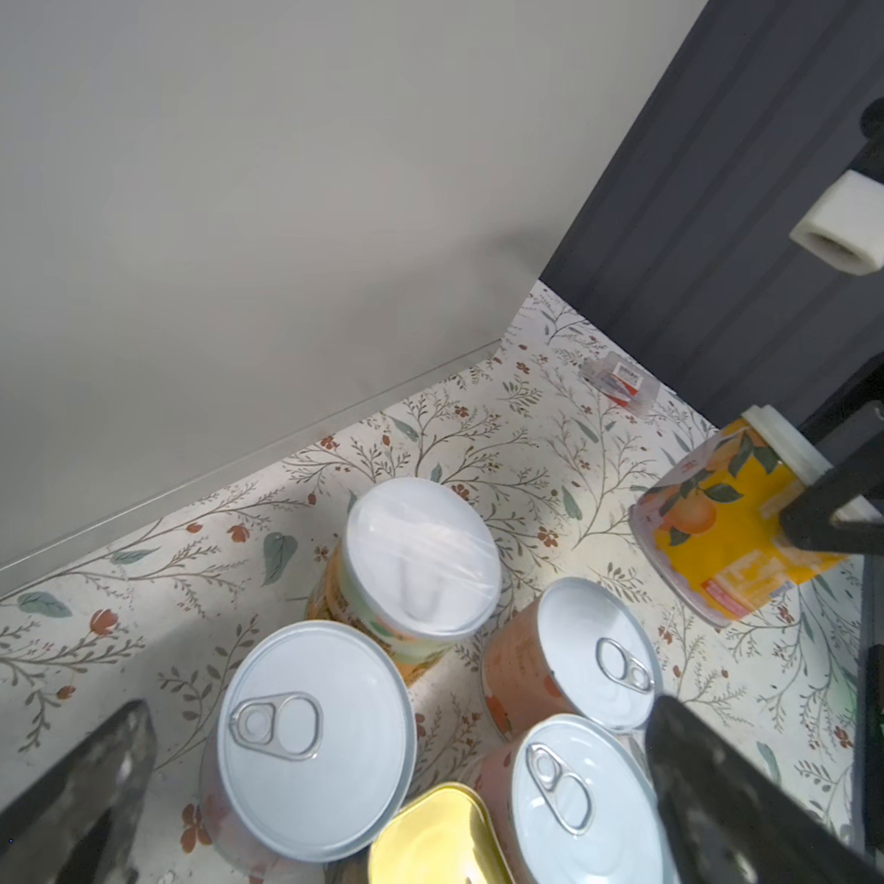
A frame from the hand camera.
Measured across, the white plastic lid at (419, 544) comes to 7.2 cm.
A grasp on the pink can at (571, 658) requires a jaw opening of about 6.5 cm.
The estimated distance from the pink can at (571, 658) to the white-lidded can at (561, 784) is 5.5 cm.
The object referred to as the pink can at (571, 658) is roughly 9.2 cm long.
